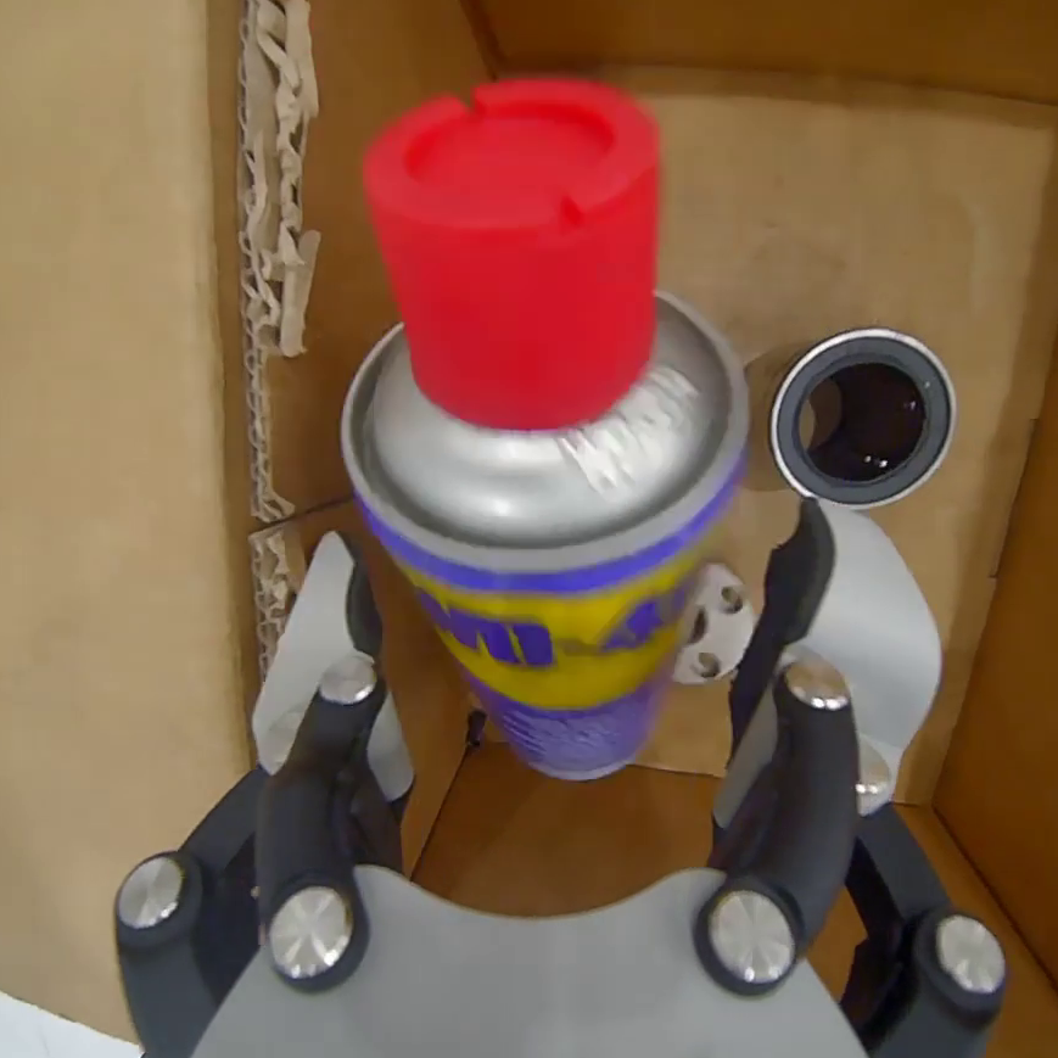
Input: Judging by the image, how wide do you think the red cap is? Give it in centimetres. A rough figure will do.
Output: 3
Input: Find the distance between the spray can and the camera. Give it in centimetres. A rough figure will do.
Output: 7
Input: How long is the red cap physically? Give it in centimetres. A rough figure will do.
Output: 4
